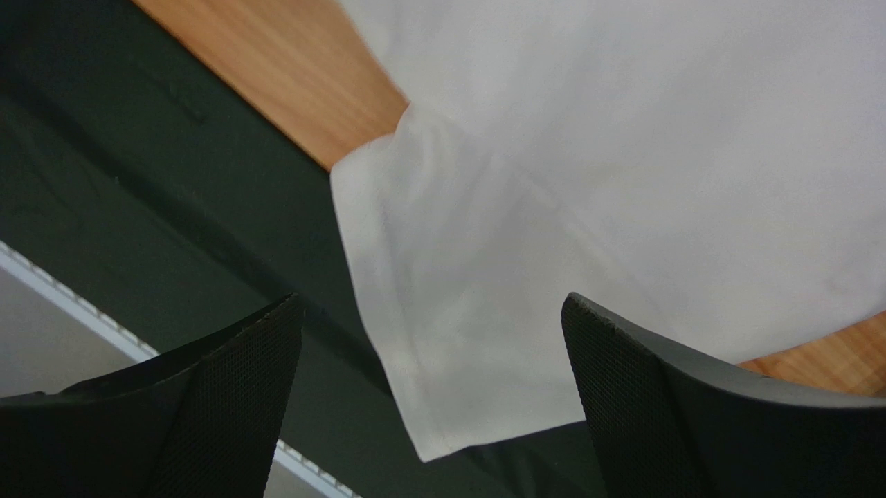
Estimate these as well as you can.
**Is the white cloth at column 632, row 156 found on the right side of the jaws from the camera's view? Reply YES or NO.**
YES

**How much farther forward along the gripper's pointing direction is the white cloth at column 632, row 156 than the fingertips (m)?**
0.069m

